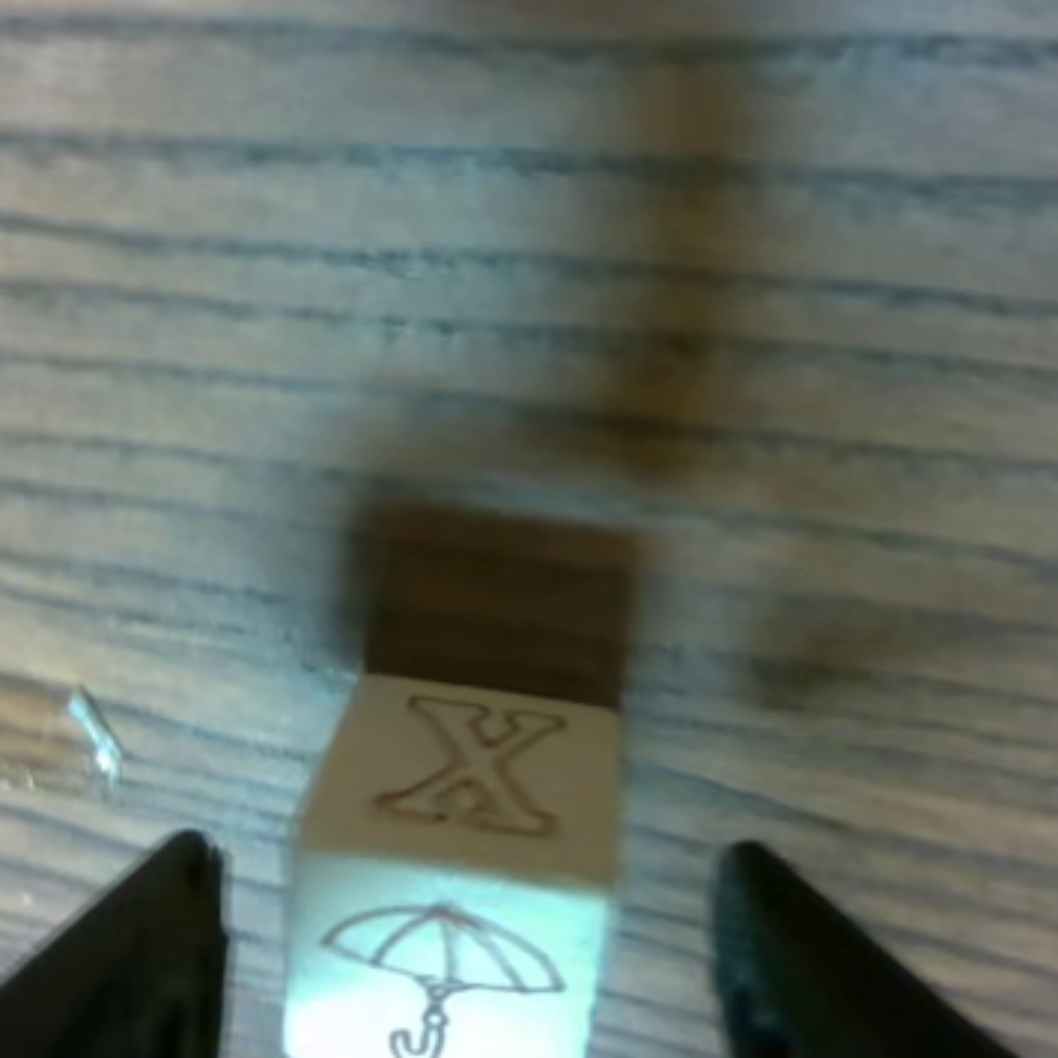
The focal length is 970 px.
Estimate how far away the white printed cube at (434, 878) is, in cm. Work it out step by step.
Real size ~ 2.8 cm
Edges: (293, 866), (611, 895)
Apparent size = sqrt((611 - 293)**2 + (895 - 866)**2) = 319 px
Distance = focal length * real size / apparent size = 970 * 2.8 / 319 = 8.5 cm
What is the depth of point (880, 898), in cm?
11.9
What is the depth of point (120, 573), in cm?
11.3
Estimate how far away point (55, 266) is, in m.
0.100
